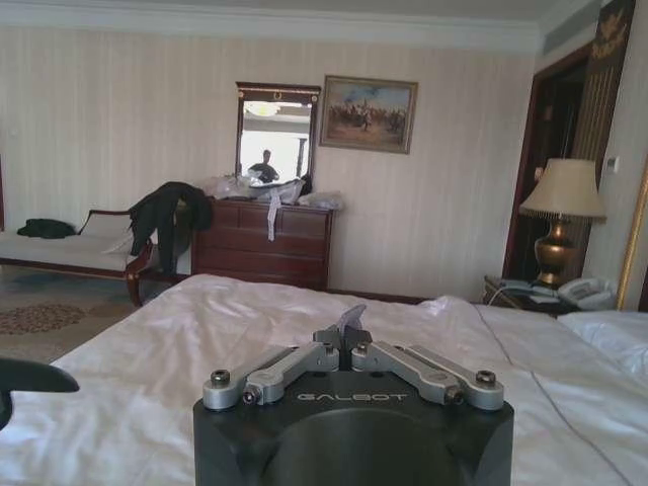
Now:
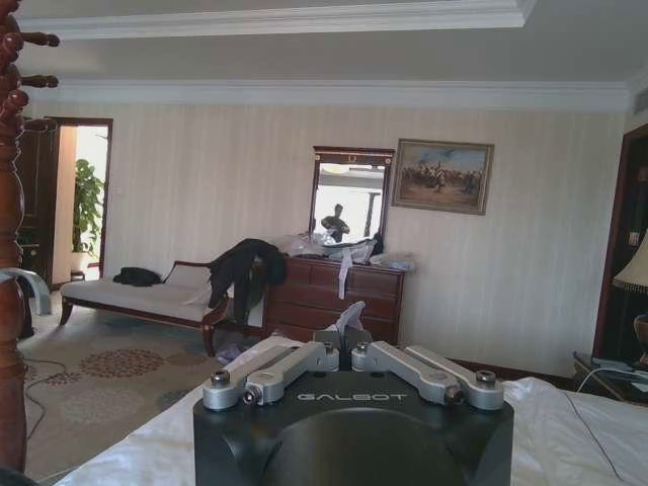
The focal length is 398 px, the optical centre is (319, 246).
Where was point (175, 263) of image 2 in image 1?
[91, 212]
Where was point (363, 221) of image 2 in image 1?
[291, 161]
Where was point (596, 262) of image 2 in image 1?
[507, 197]
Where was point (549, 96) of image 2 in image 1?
[469, 34]
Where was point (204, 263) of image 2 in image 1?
[123, 211]
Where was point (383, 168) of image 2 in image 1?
[310, 107]
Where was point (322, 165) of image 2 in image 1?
[247, 104]
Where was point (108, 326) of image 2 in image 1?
[17, 283]
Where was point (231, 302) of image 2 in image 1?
[155, 249]
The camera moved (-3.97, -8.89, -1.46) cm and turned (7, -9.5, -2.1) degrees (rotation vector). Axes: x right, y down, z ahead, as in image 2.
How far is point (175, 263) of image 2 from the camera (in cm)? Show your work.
Same point in image 1: (91, 212)
Lens distortion: small
Without the rotation = (91, 212) rotated by (-7, 9.5, 2.1) degrees = (173, 255)
Disparity in y = 255 − 263 = -8 px, too small to triangulate
Estimated depth ≈ 419.8 cm
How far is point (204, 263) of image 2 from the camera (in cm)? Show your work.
Same point in image 1: (123, 211)
Lens distortion: small
Without the rotation = (123, 211) rotated by (-7, 9.5, 2.1) degrees = (201, 255)
Disparity in y = 255 − 263 = -8 px, too small to triangulate
Estimated depth ≈ 414.7 cm
